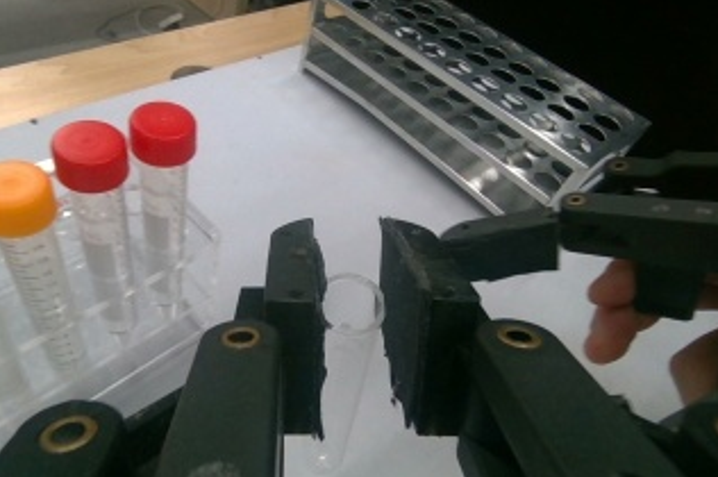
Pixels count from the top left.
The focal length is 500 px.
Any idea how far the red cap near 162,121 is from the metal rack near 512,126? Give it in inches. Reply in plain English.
Measured in 3D, the distance from the red cap near 162,121 to the metal rack near 512,126 is 9.5 inches.
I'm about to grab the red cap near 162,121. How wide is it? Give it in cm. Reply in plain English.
In reality, the red cap near 162,121 is 1.9 centimetres wide.
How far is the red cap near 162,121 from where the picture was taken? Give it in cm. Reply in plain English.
From the viewpoint of this photo, the red cap near 162,121 is 15.4 centimetres away.
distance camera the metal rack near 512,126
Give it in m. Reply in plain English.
The metal rack near 512,126 has a depth from the camera of 0.312 metres.
